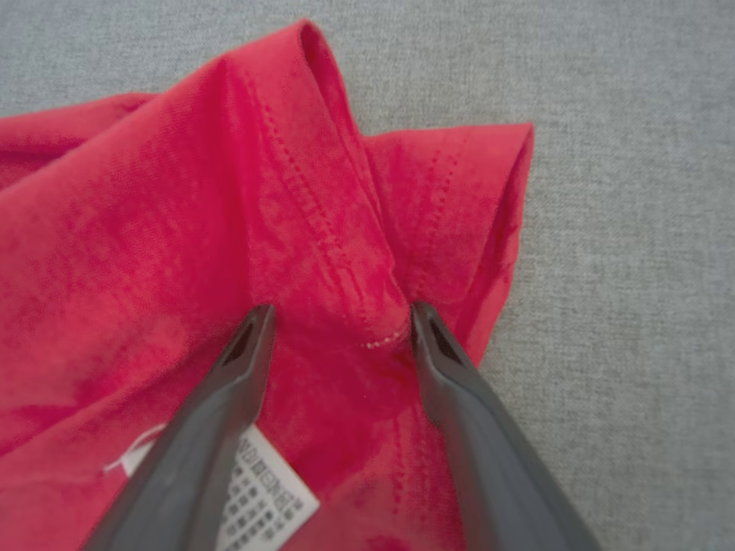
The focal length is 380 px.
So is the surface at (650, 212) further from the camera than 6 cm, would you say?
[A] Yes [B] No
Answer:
A
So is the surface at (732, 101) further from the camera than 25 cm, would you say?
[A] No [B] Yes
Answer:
A
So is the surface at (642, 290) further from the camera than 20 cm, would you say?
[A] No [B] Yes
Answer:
A
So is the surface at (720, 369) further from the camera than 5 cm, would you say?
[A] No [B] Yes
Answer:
B
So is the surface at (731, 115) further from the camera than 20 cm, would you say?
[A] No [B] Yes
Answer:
A
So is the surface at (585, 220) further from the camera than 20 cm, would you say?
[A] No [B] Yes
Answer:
A
